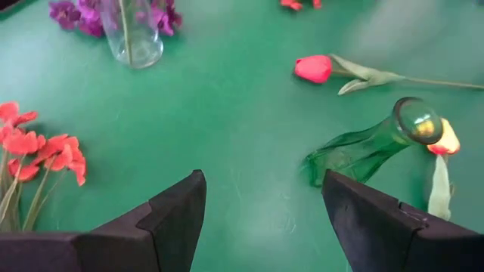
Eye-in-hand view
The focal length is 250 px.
How far ahead of your fingertips is the red tulip at x=313, y=69, counting only the way the gripper faces? Roughly 22.2 centimetres.
Where is the red tulip at x=313, y=69 left-right relative to the gripper fingers, and how far? Right 7.6 centimetres.
Compute the up-down displacement of the red tulip at x=313, y=69 from the gripper's pointing axis in the gripper's own frame. Up 3.2 centimetres.
